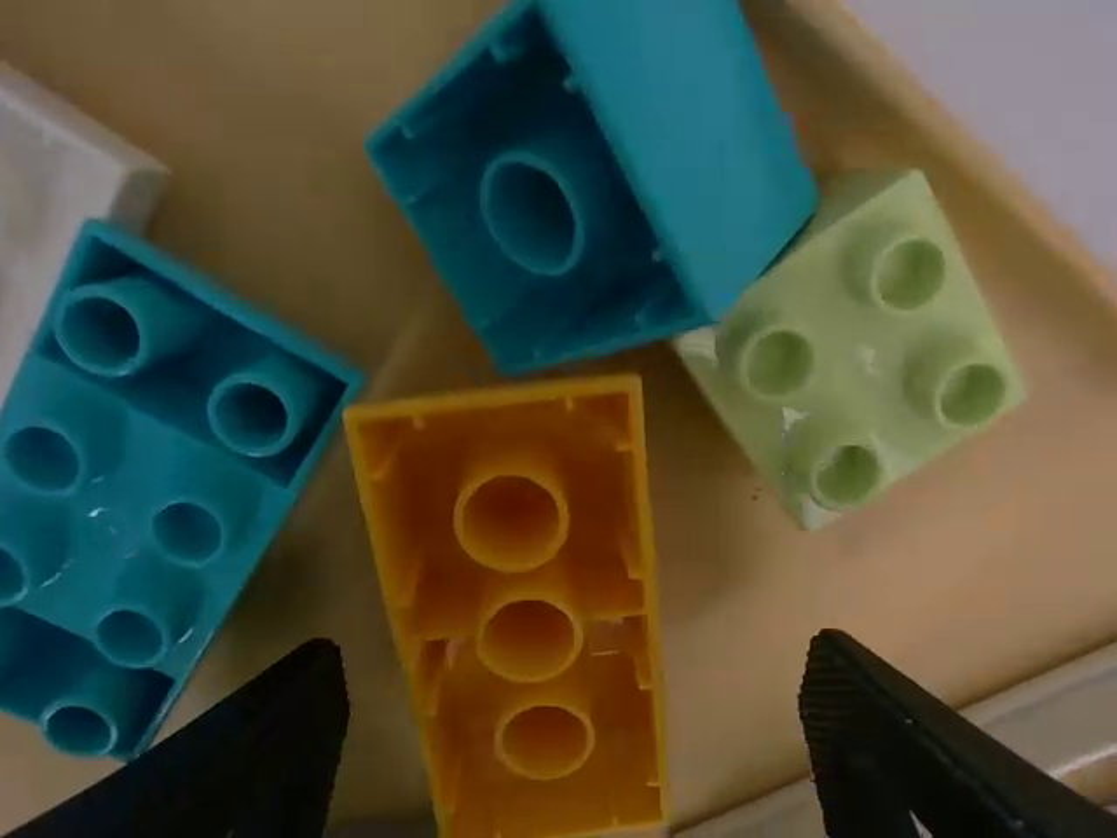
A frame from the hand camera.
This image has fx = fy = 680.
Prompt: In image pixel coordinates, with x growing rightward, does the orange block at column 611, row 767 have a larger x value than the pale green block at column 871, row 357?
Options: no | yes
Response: no

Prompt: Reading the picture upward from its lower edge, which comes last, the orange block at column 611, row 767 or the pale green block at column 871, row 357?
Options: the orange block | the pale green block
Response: the pale green block

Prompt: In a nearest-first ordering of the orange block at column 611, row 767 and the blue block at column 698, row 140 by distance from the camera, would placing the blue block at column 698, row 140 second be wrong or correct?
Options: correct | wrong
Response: wrong

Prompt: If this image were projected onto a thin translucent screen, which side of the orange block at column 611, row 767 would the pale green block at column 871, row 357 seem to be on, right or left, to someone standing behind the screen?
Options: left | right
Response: left

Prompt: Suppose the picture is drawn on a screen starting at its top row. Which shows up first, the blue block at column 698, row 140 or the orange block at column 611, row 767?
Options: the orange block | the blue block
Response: the blue block

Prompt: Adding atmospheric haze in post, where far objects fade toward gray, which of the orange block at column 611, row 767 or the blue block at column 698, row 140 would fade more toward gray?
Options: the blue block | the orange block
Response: the orange block

